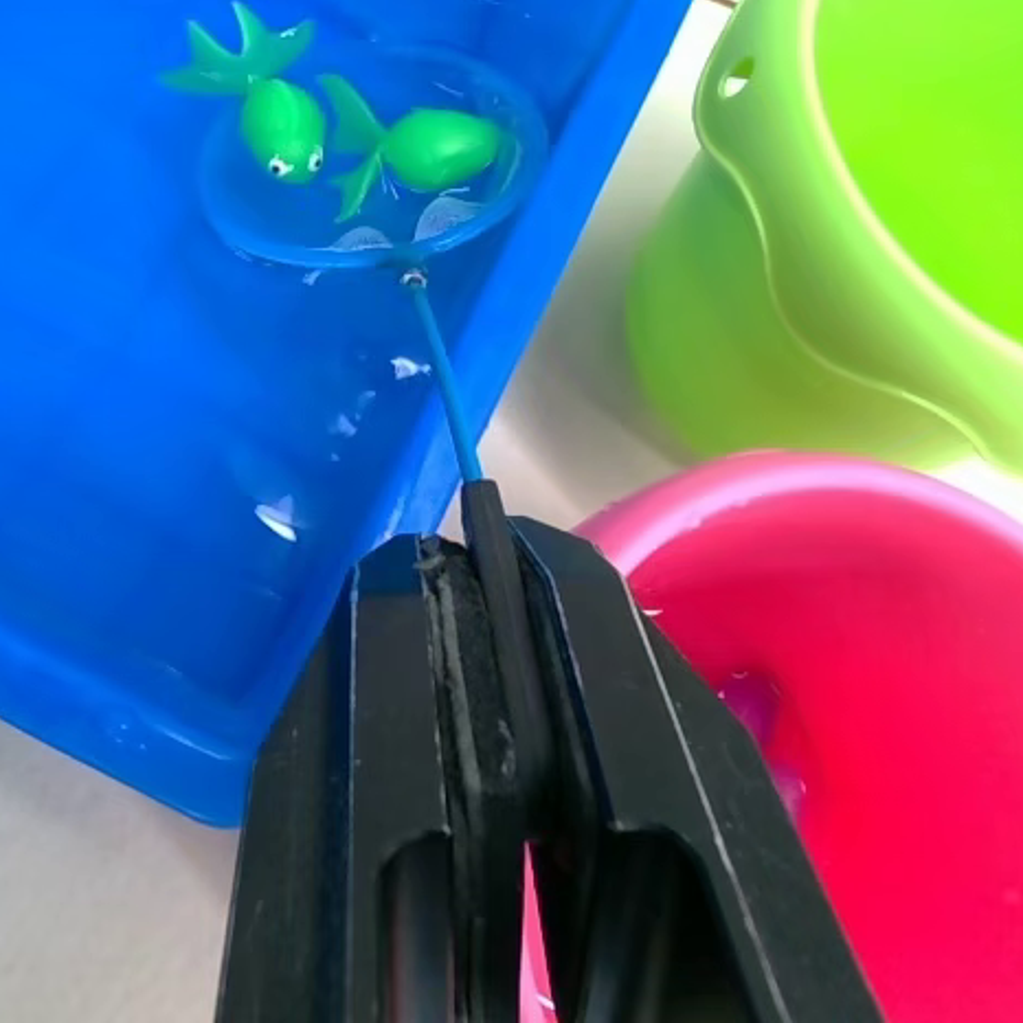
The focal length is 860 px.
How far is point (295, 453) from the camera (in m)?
0.186
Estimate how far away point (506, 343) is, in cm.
14.2
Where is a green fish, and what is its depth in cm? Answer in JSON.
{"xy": [433, 145], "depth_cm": 18.8}
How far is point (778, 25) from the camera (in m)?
0.135
